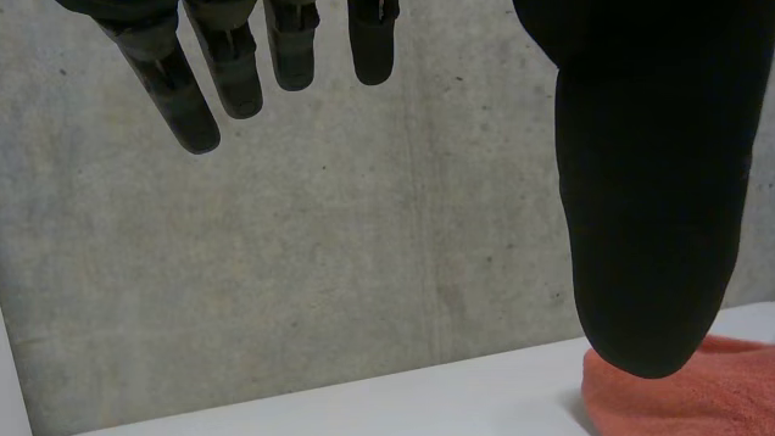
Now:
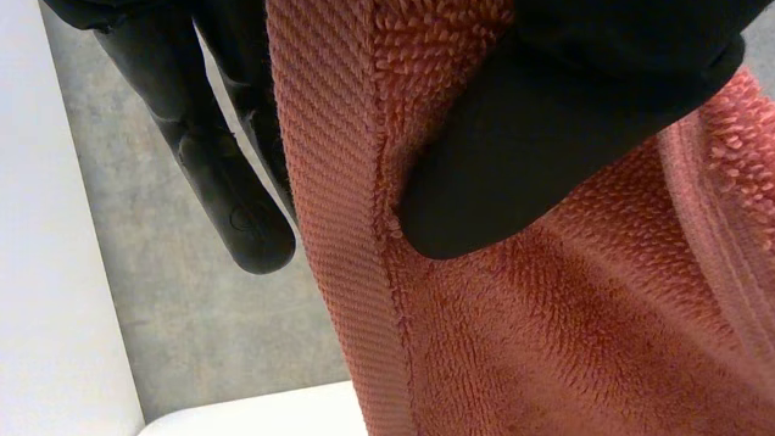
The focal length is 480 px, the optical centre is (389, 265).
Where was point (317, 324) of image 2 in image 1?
[228, 341]
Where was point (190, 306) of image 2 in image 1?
[92, 323]
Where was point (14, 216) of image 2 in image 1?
out of view
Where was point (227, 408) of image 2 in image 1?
[129, 430]
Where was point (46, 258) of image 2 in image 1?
out of view
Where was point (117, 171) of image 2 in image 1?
[13, 181]
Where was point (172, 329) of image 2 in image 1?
[71, 348]
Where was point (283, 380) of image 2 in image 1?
[191, 400]
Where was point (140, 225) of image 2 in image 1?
[38, 239]
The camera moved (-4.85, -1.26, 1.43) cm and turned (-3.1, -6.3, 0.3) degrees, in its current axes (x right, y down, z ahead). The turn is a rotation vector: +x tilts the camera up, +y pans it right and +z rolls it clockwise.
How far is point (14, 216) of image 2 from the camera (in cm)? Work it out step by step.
In image 1: out of view, so can't triangulate
Depth ≈ 48.4 cm
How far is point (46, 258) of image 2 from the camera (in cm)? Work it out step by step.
In image 1: out of view, so can't triangulate
Depth ≈ 52.4 cm
